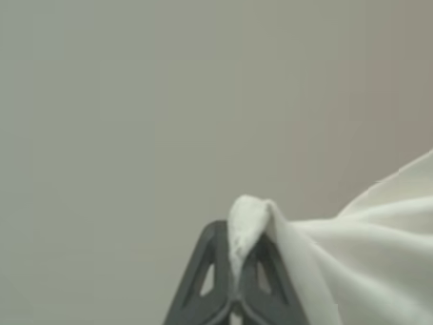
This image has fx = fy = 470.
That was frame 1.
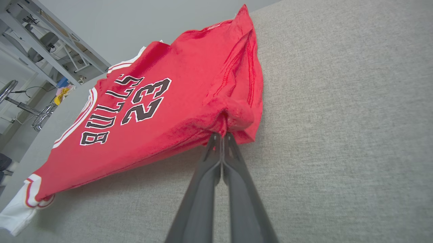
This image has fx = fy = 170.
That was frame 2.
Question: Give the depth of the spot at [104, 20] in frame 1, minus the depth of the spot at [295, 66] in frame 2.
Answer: 7.5 centimeters

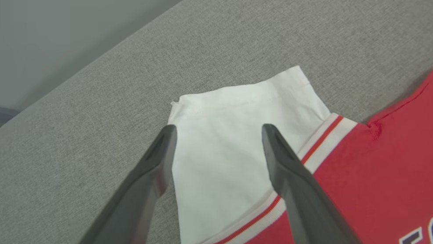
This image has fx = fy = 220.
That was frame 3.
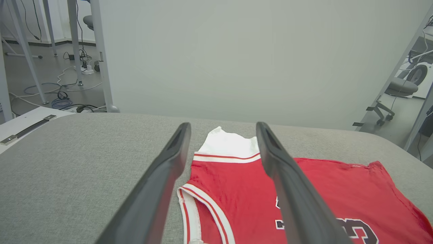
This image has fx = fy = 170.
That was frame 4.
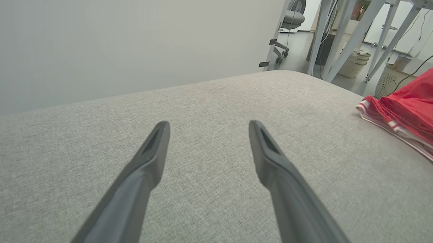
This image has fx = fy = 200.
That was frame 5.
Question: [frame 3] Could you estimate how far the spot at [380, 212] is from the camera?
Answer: 15.7 centimeters

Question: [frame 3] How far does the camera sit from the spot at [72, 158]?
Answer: 19.8 centimeters

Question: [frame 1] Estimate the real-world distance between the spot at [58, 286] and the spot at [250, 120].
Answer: 17.1 centimeters

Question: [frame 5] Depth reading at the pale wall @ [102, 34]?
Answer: 41.5 centimeters

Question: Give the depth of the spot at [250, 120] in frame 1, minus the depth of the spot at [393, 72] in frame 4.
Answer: -37.8 centimeters

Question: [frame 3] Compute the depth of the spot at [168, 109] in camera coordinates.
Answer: 19.5 centimeters

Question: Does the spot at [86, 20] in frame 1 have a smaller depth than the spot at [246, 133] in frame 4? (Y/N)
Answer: Y

